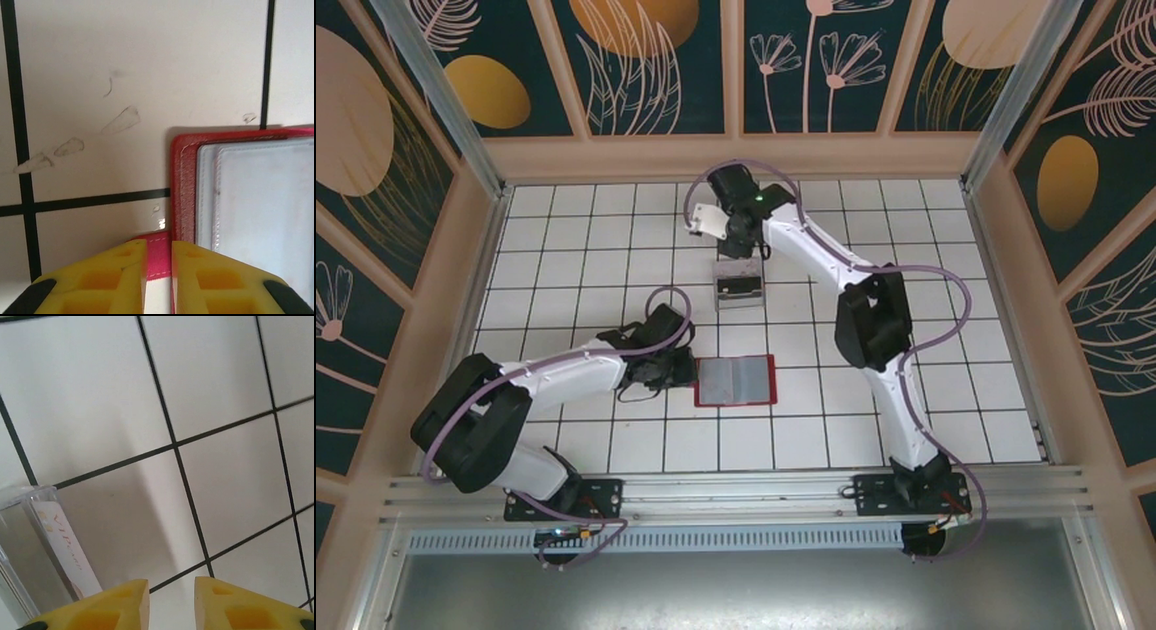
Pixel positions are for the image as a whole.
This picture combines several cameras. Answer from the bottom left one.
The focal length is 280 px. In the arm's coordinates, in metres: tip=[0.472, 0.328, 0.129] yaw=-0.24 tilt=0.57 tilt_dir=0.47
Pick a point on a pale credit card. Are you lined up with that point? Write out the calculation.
Pale credit card: at (68, 553)
Spot straight below the gripper: (99, 525)
Offset right in the picture ≈ -0.027 m
Offset up in the picture ≈ 0.000 m
Picture right, in the arm's axes = (cos(yaw), sin(yaw)) = (cos(-0.24), sin(-0.24)) = (0.971, -0.238)
Picture up, in the arm's axes = (-sin(yaw), cos(yaw)) = (0.238, 0.971)
Move = offset right × picture right + offset up × picture up = -0.027 × (0.971, -0.238) + 0.000 × (0.238, 0.971) = (-0.026, 0.006) m
Target = tip + move = (0.472, 0.328) + (-0.026, 0.006) = (0.446, 0.334) m
Distance to move = √((-0.026)² + 0.006²) = 0.027 m
Lined up (within 0.02 m)? 0.027 ≥ 0.02, so no
